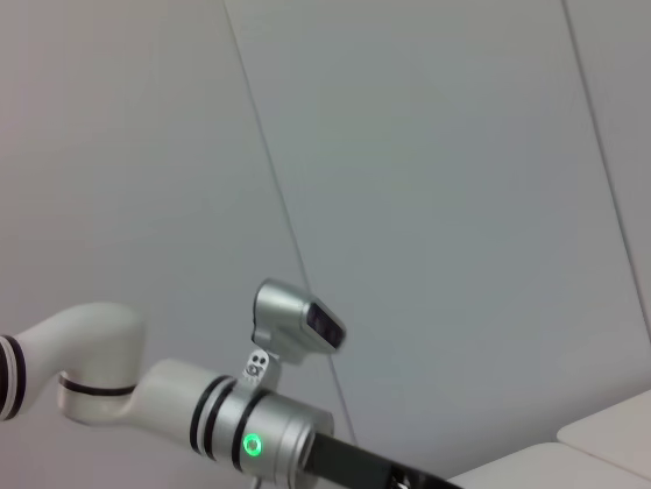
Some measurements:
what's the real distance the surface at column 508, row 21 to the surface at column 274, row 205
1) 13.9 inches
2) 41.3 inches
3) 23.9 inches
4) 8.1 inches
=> 1
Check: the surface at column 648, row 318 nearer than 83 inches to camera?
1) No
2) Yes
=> 2
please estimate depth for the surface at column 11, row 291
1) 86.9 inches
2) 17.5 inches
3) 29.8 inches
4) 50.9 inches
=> 3
